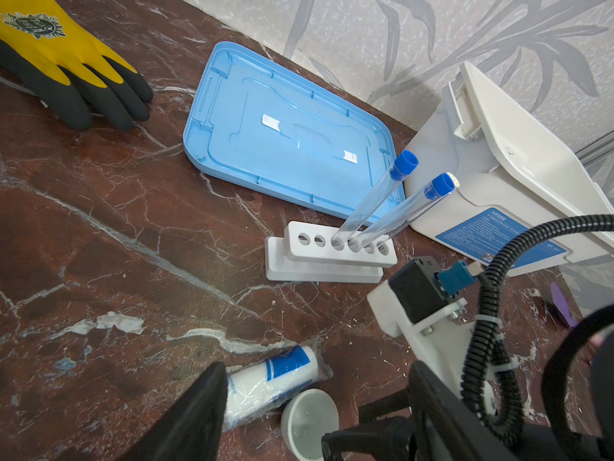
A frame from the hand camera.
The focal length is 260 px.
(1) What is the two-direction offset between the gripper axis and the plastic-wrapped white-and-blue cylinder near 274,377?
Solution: Left 1.3 inches; down 4.2 inches.
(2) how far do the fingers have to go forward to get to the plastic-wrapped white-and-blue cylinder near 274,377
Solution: 3.0 inches.
